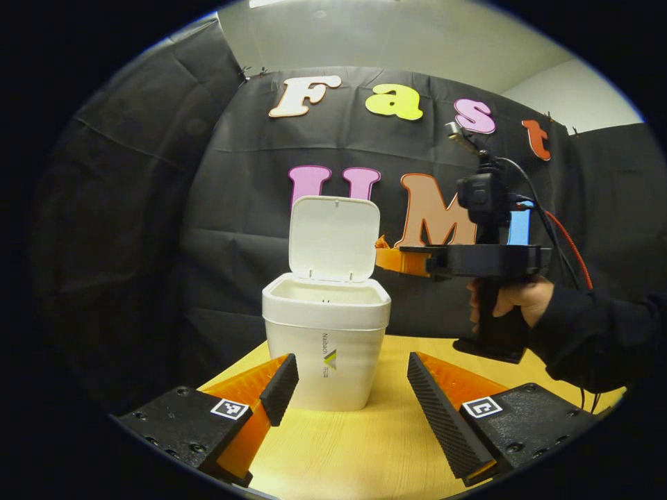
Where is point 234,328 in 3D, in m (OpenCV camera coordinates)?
(-0.403, 0.349, 0.765)

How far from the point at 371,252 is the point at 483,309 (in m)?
0.300

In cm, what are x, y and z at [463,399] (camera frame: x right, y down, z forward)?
(6.0, 8.2, 6.7)

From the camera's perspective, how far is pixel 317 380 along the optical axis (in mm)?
290

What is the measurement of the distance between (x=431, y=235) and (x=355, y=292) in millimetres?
375

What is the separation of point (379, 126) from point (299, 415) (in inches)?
37.71

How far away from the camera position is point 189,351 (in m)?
0.763

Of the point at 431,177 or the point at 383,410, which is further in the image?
the point at 431,177

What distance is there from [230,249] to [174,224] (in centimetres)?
27.4

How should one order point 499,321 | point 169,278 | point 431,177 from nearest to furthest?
point 499,321, point 431,177, point 169,278

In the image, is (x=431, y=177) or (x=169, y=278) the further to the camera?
(x=169, y=278)

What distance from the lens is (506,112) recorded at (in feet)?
1.759

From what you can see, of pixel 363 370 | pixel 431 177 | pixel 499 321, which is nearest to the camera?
pixel 499 321

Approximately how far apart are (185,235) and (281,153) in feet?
1.691

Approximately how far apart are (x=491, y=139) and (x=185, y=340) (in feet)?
5.343

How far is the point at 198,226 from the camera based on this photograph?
0.736 m

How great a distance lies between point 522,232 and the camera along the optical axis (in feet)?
1.933

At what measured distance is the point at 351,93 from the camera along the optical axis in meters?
0.667

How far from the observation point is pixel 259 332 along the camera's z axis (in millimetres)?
762

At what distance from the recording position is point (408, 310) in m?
0.720

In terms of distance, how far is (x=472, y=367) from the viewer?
1.361 feet

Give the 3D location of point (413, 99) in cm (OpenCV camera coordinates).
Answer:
(29.8, -68.6, 63.4)

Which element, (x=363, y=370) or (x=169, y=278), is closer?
(x=363, y=370)
